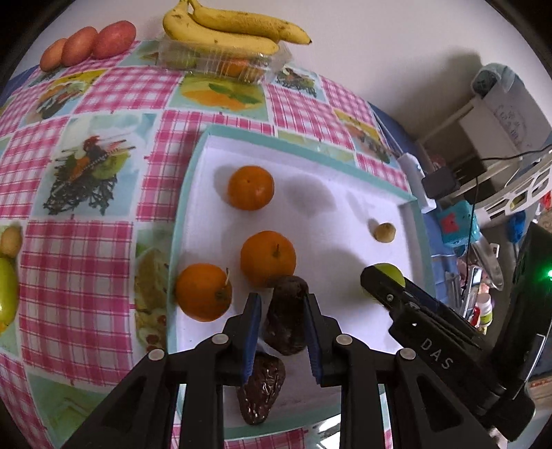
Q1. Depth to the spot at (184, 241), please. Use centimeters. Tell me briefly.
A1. Relative to the camera, the spot at (184, 241) sits at a depth of 13.9 cm.

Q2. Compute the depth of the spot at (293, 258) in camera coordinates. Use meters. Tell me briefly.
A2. The estimated depth of the spot at (293, 258) from the camera is 0.141 m.

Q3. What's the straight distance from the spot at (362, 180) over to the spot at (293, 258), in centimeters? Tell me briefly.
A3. Straight-line distance, the spot at (362, 180) to the spot at (293, 258): 14.8 cm.

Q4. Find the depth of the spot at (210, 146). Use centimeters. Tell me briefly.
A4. The spot at (210, 146) appears at a camera distance of 16.7 cm.

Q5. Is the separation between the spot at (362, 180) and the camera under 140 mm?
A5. nope

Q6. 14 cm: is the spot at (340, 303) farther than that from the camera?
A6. yep

